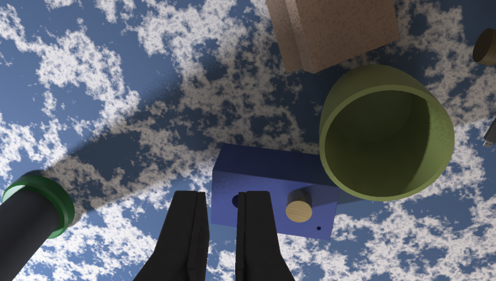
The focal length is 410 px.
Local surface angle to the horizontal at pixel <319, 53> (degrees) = 25°
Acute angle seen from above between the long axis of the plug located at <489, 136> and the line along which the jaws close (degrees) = 75°
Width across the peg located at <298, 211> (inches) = 1.0 in
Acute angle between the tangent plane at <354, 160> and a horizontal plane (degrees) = 83°
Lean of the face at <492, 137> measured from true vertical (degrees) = 89°
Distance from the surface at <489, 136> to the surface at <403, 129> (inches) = 3.4 in
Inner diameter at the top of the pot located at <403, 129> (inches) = 3.9 in
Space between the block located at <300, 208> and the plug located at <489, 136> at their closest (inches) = 5.8 in
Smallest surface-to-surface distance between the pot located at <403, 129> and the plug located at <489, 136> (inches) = 2.9 in
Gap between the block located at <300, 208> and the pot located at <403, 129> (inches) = 0.6 in
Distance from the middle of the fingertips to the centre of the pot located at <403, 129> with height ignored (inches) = 4.9 in
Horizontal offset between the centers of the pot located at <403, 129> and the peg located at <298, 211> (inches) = 4.2 in
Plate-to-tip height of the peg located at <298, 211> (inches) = 0.8 in
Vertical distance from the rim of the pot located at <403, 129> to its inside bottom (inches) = 3.6 in
